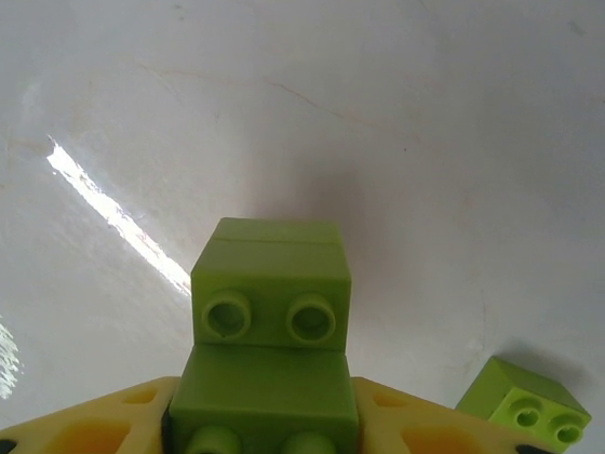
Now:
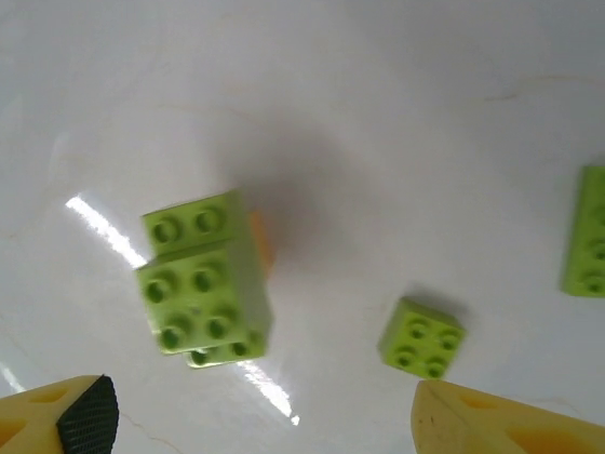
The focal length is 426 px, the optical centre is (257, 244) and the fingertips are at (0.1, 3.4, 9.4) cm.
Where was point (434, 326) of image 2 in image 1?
[547, 409]
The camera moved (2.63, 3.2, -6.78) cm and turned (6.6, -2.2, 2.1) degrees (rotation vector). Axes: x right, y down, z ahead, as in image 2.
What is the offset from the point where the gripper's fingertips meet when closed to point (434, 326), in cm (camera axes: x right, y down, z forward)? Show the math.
In image 1: (547, 409)
Lens distortion: small
Corrected for the turn = (547, 409) rotated by (-6.6, 2.2, -2.1) degrees = (595, 462)
Parallax in x = 595 − 434 = 161 px
Pixels from centre = 595 − 257 = 338 px
Depth = (focal length × move right − pixels from centre × move ahead) ÷ parallax = (426 × 2.63 − 338 × (-6.78)) ÷ 161 = (1120.38 − (-2291.64)) ÷ 161 = 3412.02 ÷ 161 = 21.2 cm
Right of the camera = (x − centre x) × depth ÷ focal length = (434 − 257) × 21.2 ÷ 426 = 8.8 cm
Down from the camera = (y − centre y) × depth ÷ focal length = (326 − 244) × 21.2 ÷ 426 = 4.1 cm
Offset = (right, down, depth) − fingertips = (8.8, 4.1, 21.2) − (0.1, 3.4, 9.4) = (8.7, 0.7, 11.8) cm
Between the fingers? no
